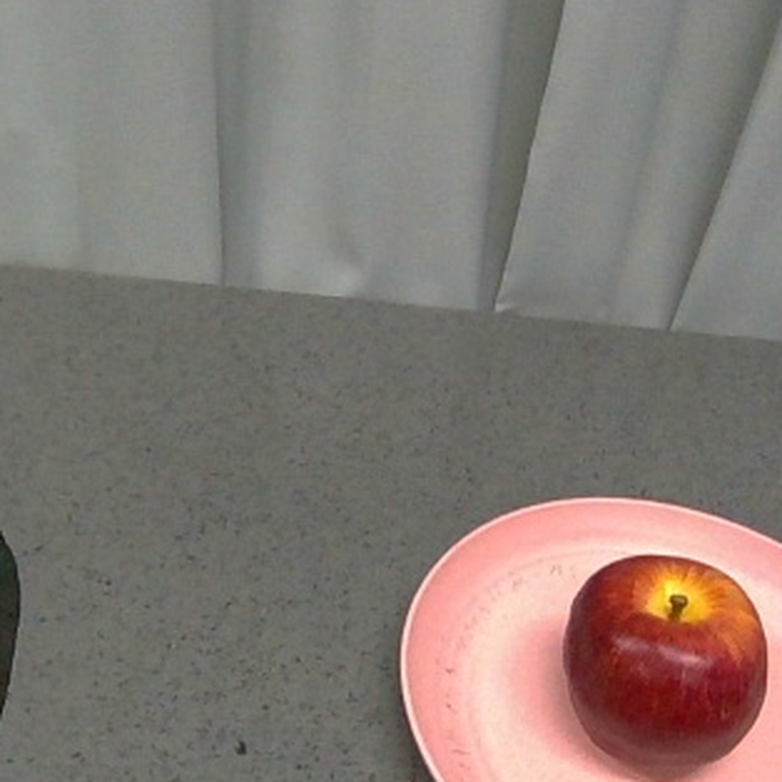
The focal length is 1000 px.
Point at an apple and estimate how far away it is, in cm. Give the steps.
Location: (666, 646)
Edge pixels: (664, 556), (664, 775)
Apparent size = 775 − 556 = 219 px
True size ≈ 8.4 cm
Depth = focal length × true size ÷ apparent size = 1000 × 8.4 ÷ 219 = 38.4 cm
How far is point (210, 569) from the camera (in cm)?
49.5
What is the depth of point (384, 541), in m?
0.518
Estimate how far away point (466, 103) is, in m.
0.643
